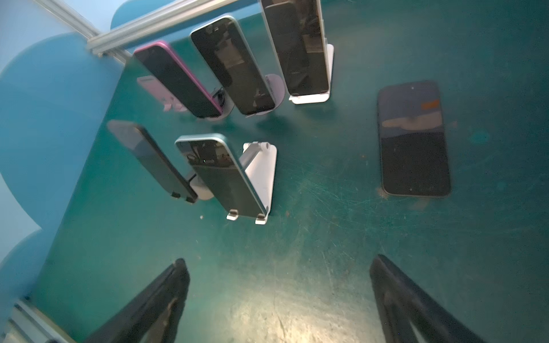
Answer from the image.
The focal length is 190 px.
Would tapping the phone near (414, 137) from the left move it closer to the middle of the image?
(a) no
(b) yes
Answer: (a) no
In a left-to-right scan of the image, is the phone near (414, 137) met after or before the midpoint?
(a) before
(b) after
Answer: (b) after
